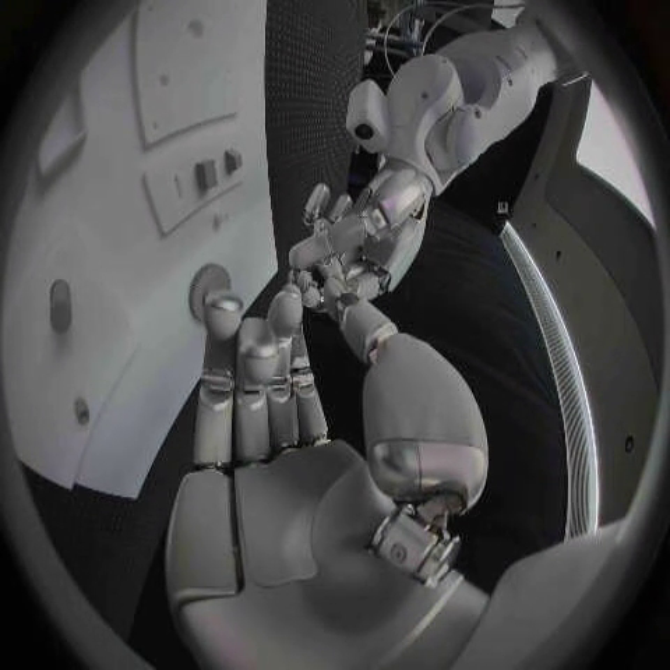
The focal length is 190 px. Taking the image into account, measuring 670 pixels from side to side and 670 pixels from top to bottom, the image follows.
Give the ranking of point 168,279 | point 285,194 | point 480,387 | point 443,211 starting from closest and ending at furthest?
1. point 168,279
2. point 285,194
3. point 480,387
4. point 443,211

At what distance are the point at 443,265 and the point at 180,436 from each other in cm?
165.9

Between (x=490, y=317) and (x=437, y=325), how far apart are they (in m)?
0.56

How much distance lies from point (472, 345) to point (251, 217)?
3.906 feet

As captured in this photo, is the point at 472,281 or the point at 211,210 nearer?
the point at 211,210

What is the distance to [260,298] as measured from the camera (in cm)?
33.0

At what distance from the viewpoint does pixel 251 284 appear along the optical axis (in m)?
0.29

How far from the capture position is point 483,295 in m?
1.18

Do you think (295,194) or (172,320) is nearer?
(172,320)

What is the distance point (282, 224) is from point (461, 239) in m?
2.06

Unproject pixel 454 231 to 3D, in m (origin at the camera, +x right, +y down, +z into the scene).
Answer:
(1.366, -0.900, 1.665)

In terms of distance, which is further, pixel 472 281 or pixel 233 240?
pixel 472 281

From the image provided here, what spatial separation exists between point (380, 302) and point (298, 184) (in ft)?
2.53

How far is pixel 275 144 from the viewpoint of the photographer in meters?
0.21

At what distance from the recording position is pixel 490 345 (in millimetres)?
926

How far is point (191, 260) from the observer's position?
16.3 cm

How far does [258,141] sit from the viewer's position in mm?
182

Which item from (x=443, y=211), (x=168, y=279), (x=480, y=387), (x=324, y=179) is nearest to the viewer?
(x=168, y=279)

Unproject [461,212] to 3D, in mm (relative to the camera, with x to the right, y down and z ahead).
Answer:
(1857, -1365, 2043)

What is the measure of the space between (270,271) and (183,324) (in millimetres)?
182

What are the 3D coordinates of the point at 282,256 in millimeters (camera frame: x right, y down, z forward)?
(-96, -125, 358)

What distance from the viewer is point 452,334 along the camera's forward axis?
0.95 m

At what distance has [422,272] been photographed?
120.3 cm
